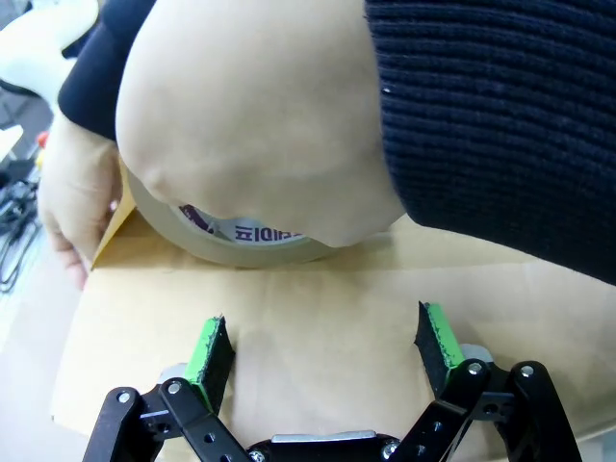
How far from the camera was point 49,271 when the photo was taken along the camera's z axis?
0.34 metres

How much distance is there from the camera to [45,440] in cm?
21.7

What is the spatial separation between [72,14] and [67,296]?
519mm

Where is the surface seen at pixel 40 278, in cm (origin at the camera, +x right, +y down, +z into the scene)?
(-32.6, 5.0, 33.9)

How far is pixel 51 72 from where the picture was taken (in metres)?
0.43

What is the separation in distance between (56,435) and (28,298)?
182 mm

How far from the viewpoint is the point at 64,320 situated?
0.982 feet

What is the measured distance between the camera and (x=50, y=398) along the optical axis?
244 mm

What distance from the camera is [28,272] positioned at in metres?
0.52

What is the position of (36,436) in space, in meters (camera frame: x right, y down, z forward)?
(-0.258, 0.189, 0.219)

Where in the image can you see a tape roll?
[232, 242]

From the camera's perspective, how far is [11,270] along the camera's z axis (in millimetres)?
544

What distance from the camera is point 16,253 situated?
0.57 meters
